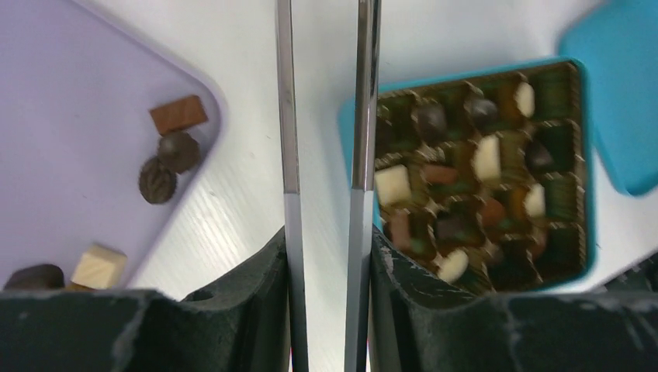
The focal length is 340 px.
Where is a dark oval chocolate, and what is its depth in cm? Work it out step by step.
Position in the image: (158, 182)
Opposite edges: (141, 170), (171, 196)
Span in the image = √((171 - 141)² + (196 - 170)²) = 40 px
Real span ≈ 2.7 cm
Distance = focal length · real span / span in the image = 340 · 2.7 / 40 = 23.0 cm
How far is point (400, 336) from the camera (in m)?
0.063
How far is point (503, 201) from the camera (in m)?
0.282
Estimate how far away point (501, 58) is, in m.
0.293
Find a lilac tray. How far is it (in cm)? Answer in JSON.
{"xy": [85, 77], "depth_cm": 23.2}
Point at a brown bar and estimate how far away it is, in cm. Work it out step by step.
Position in the image: (177, 115)
Opposite edges: (155, 123), (202, 107)
Span in the image = √((202 - 155)² + (123 - 107)²) = 50 px
Real span ≈ 3.3 cm
Distance = focal length · real span / span in the image = 340 · 3.3 / 50 = 22.4 cm
